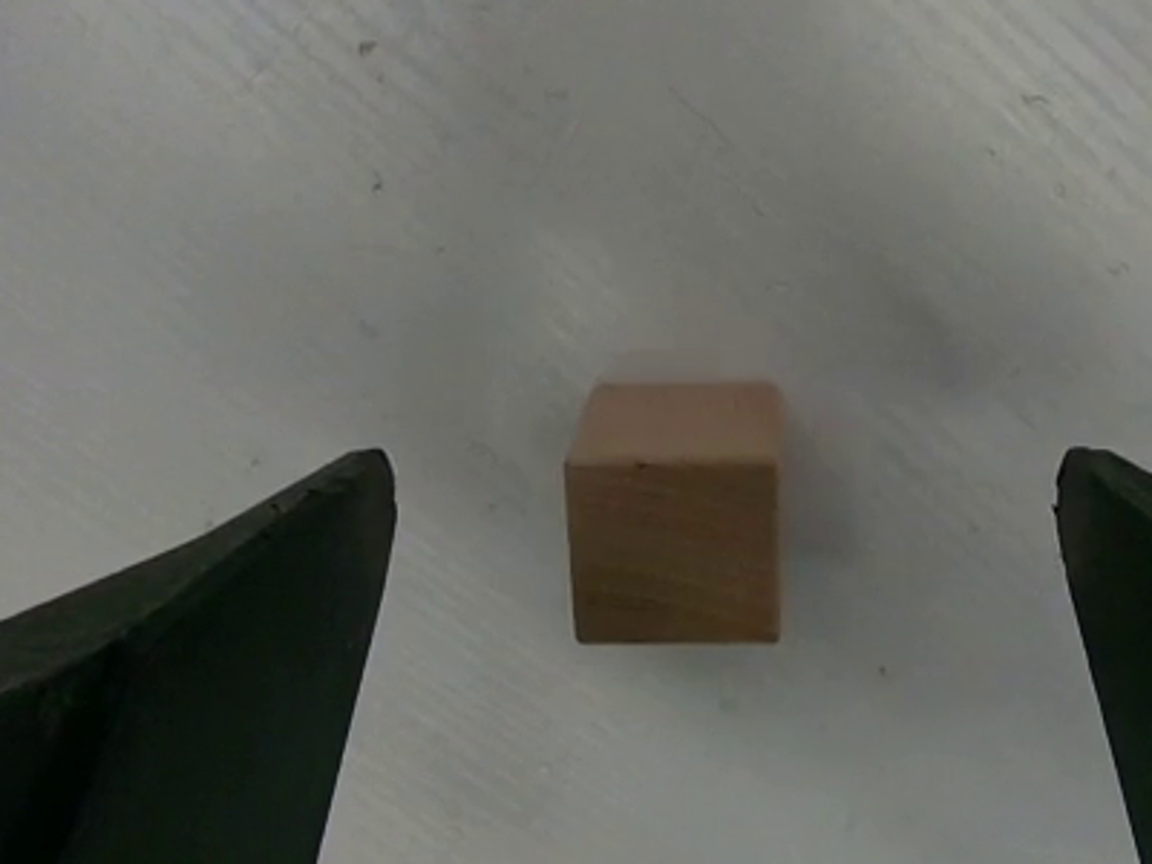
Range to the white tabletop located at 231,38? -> Maybe 16.4 centimetres.
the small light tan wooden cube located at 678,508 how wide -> Just about 2.8 centimetres.
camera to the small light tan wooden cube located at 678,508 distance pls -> Its depth is about 15.1 centimetres.
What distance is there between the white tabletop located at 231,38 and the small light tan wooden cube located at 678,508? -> My estimate is 9.4 centimetres.
